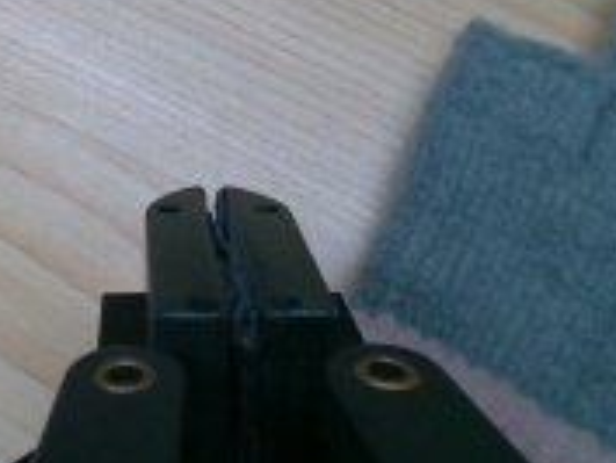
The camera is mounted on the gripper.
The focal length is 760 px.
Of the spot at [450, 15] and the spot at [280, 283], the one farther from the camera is the spot at [450, 15].
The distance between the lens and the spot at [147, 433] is 62 millimeters.
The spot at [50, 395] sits 132 millimeters from the camera.
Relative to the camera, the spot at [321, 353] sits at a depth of 78 millimeters.
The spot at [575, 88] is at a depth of 160 millimeters.
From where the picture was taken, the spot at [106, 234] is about 144 millimeters away.
